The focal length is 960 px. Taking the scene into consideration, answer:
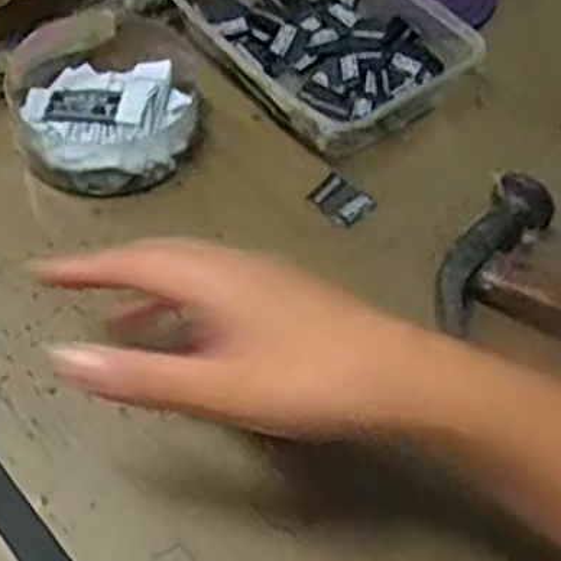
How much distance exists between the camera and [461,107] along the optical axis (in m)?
0.556

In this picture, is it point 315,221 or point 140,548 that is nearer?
point 140,548

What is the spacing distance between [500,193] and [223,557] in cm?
22.4

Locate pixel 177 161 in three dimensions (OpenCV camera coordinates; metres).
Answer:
(-0.056, -0.064, 0.514)

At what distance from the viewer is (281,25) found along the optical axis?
1.875 ft

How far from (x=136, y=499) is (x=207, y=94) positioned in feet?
0.815

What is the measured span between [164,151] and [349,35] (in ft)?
0.491

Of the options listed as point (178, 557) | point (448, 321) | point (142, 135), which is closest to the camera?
point (178, 557)

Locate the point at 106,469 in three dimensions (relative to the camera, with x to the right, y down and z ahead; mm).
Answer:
(-72, 78, 399)

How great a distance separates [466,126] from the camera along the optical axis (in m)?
0.549

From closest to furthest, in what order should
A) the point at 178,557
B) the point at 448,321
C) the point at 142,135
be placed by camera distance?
1. the point at 178,557
2. the point at 448,321
3. the point at 142,135

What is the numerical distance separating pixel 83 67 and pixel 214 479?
25.5 centimetres

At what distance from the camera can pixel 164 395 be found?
1.059 ft

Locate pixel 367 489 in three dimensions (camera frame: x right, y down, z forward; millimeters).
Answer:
(36, 86, 398)

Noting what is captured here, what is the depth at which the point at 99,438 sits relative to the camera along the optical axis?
0.408 m

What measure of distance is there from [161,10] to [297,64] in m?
0.090

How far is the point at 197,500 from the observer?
15.50 inches

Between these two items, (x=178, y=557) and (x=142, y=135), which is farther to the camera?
(x=142, y=135)

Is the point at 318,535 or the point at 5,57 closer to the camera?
the point at 318,535

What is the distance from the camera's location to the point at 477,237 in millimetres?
457

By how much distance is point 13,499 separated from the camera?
15.23 inches

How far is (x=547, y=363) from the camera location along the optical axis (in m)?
0.455

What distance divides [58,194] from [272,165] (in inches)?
4.49
